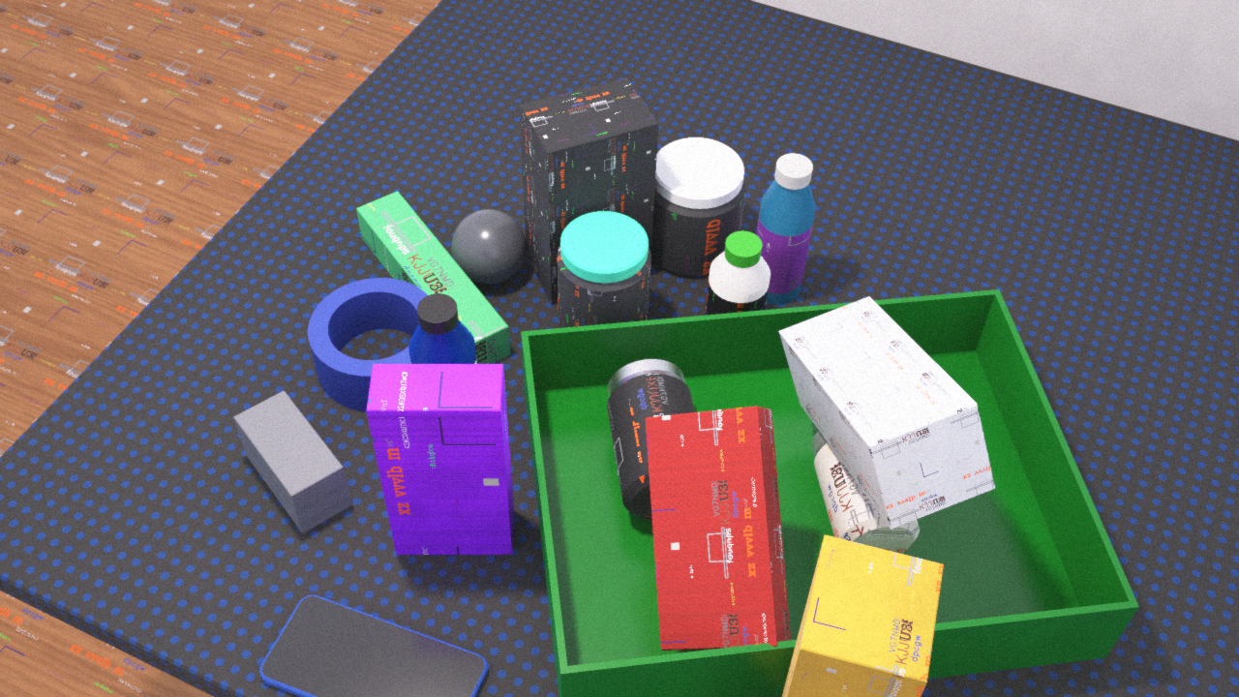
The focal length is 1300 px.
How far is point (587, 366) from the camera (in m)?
1.081
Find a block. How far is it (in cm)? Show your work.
Location: (293, 461)
Opposite edges: (254, 405), (333, 515)
Size in the image = √((333 - 254)² + (515 - 405)²) = 135 px
Physical size ≈ 10.6 cm
Distance from the camera = focal length · physical size / size in the image = 1300 · 10.6 / 135 = 102.1 cm
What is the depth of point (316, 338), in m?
1.070
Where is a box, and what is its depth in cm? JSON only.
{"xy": [431, 270], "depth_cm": 113.6}
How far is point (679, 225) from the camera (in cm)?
113.9
